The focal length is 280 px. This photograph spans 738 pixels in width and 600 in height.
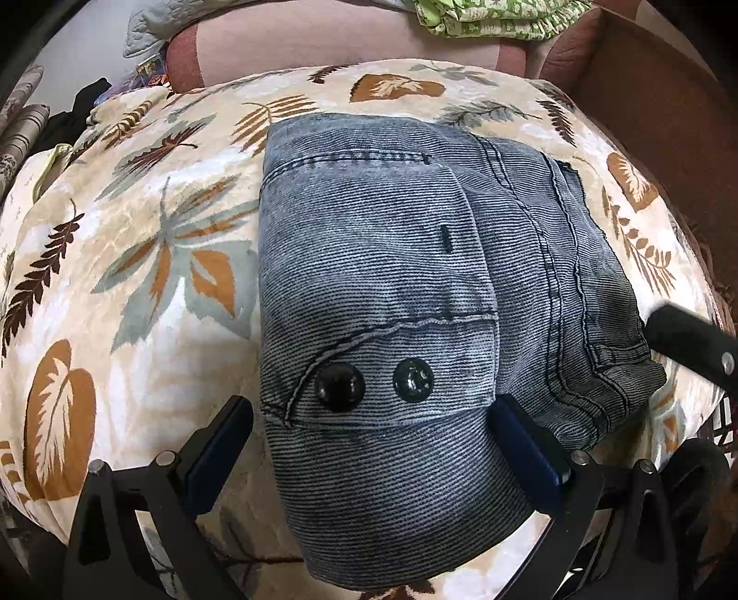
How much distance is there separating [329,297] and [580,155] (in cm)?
29.3

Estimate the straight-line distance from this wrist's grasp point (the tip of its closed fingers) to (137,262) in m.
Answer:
0.181

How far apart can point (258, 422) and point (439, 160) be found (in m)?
0.150

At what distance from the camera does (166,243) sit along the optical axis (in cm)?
15.8

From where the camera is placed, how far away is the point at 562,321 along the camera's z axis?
0.361 ft

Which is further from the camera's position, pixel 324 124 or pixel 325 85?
pixel 325 85

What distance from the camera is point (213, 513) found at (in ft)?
0.312

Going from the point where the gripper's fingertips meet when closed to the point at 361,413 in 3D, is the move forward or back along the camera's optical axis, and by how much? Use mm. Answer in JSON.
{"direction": "back", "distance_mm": 53}

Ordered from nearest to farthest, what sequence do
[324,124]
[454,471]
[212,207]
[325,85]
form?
1. [454,471]
2. [324,124]
3. [212,207]
4. [325,85]

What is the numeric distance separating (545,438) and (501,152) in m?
0.146

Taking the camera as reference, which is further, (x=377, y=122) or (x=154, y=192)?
(x=154, y=192)

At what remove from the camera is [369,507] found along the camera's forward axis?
0.226ft

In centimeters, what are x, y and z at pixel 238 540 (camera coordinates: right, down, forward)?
(-6.1, 10.4, 9.1)

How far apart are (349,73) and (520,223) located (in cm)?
39.2

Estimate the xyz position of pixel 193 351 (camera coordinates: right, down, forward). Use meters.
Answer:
(-0.091, 0.017, 0.128)

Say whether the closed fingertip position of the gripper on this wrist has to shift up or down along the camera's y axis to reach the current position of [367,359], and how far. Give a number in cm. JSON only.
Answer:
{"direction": "up", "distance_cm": 2.3}

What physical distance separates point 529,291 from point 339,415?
88 mm

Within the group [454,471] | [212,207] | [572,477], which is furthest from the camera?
[212,207]

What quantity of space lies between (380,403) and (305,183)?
88 millimetres

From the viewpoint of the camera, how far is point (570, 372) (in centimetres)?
11.0

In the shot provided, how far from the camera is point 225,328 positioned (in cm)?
13.5

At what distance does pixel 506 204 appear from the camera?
11.2 cm

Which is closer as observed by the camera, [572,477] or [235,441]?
[572,477]

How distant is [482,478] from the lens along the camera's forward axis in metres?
0.078

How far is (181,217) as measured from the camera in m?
0.168

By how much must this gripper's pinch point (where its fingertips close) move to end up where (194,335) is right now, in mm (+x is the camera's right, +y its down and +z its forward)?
(-93, -25, 1)

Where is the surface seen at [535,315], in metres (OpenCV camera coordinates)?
(0.071, -0.001, 0.105)
